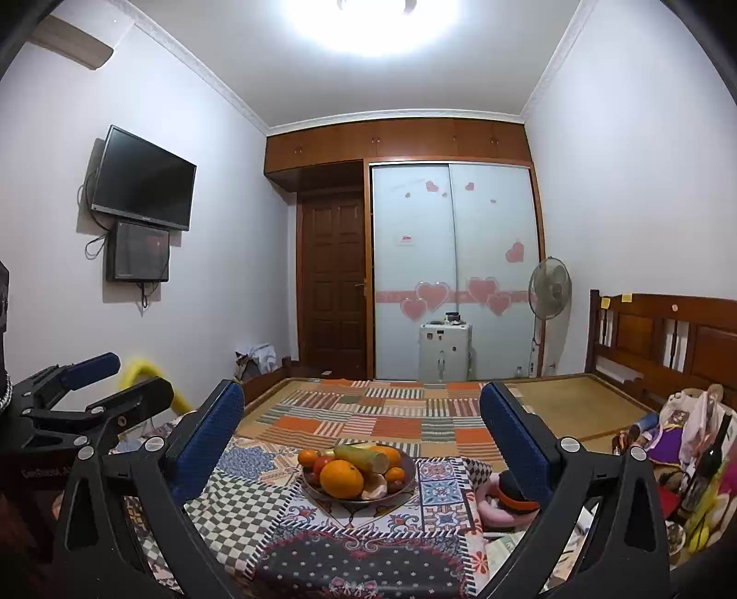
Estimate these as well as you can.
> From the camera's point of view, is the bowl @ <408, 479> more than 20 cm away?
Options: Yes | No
Yes
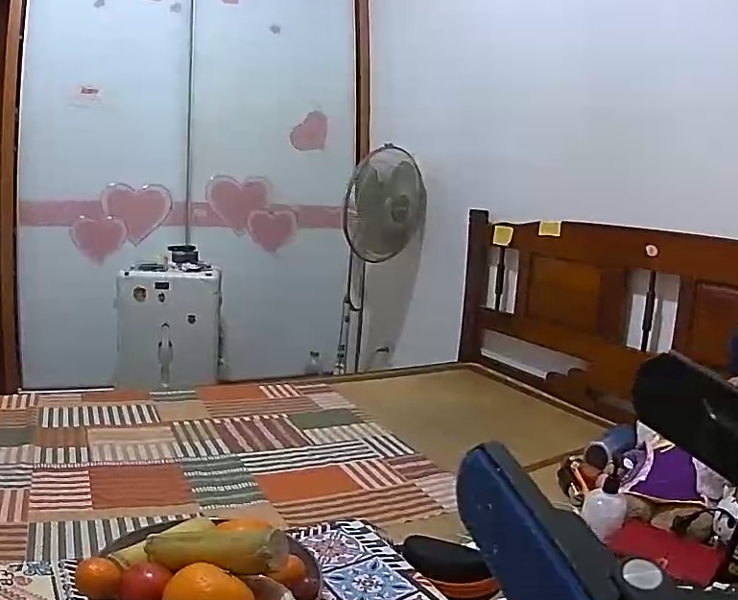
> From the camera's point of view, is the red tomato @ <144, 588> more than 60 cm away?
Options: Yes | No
No
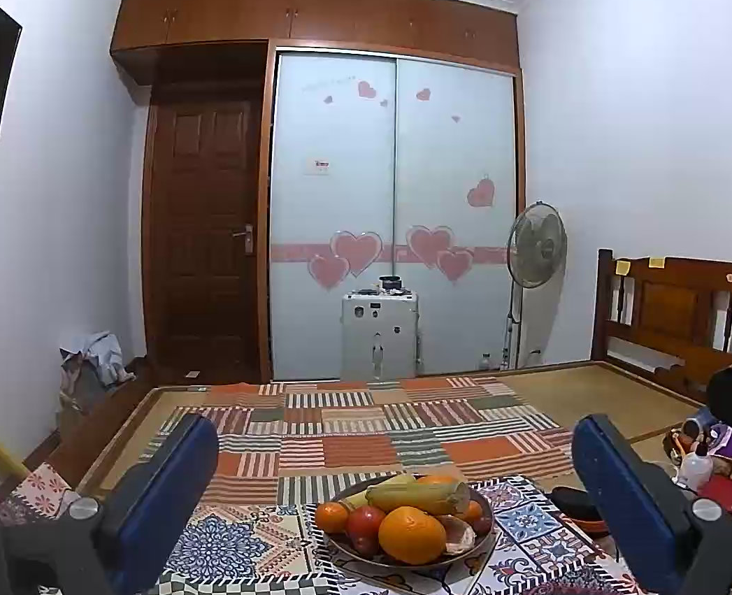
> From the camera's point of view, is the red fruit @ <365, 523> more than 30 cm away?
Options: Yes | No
Yes
